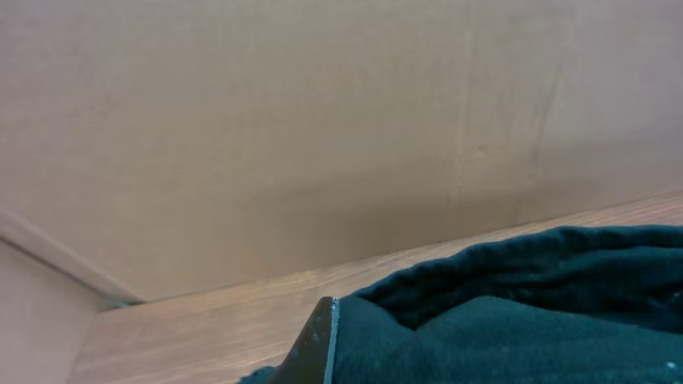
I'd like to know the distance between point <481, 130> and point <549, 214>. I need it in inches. 12.5
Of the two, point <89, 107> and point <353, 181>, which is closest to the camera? point <89, 107>
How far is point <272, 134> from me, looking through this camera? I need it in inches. 18.8
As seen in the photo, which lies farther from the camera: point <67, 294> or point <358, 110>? point <67, 294>
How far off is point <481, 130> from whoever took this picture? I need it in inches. 20.7
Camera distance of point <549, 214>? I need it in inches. 28.0
